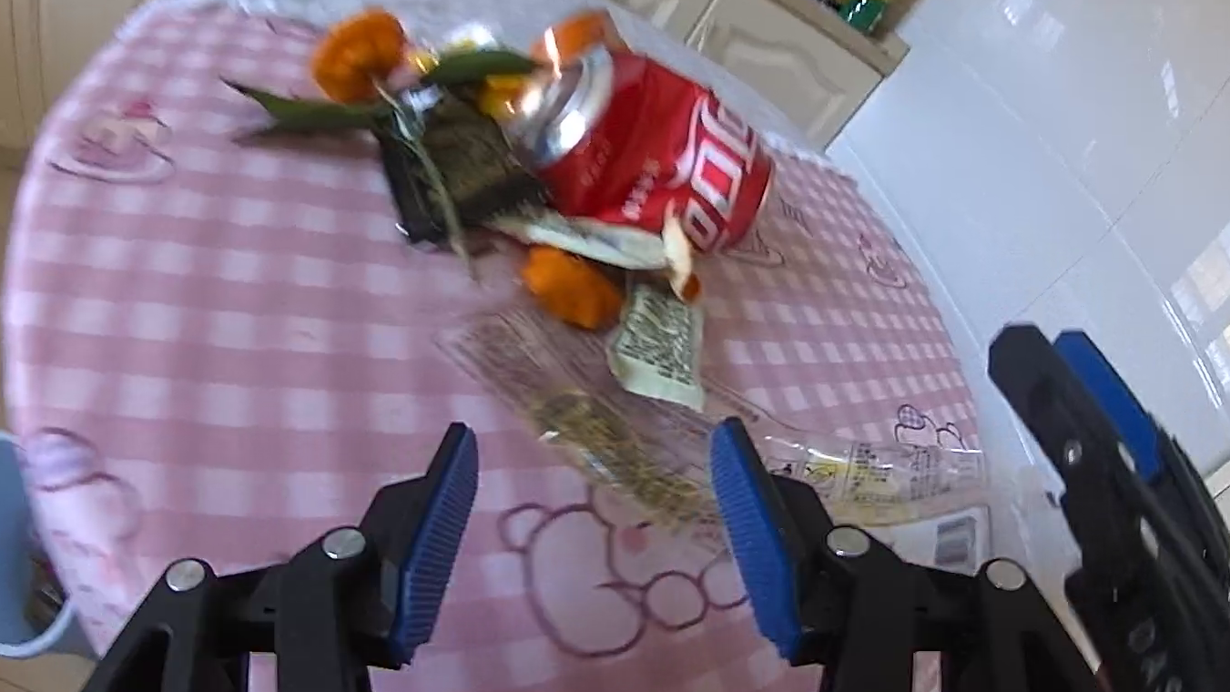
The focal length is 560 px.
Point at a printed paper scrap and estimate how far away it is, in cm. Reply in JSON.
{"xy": [661, 343], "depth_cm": 19.9}
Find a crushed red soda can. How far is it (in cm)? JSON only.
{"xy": [651, 148], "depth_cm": 24.5}
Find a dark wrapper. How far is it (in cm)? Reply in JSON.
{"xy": [452, 176], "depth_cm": 20.0}
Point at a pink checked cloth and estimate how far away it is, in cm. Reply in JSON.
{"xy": [222, 321], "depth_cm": 13.7}
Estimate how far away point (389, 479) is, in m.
0.14
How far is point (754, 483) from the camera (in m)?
0.09
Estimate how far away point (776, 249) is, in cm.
31.7
